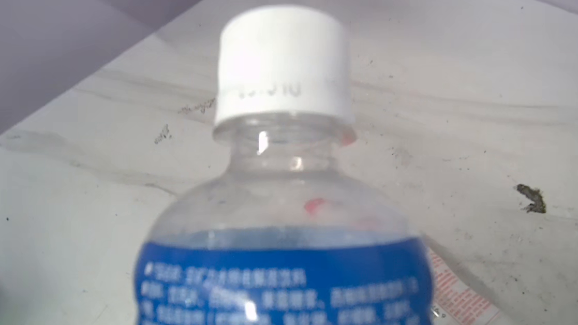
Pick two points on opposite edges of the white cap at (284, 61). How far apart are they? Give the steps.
Actual size ≈ 2.1 cm
Edges: (284, 5), (284, 111)
Size in the image = 111 − 5 = 106 px
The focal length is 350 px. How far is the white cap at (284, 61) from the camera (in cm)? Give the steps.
Distance = focal length × actual size ÷ size in the image = 350 × 2.1 ÷ 106 = 6.9 cm
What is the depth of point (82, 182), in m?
0.397
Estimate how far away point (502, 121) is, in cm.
37.3
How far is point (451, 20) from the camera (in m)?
0.465
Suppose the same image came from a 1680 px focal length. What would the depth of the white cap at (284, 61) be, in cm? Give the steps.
Distance = focal length × actual size ÷ size in the image = 1680 × 2.1 ÷ 106 = 33.3 cm
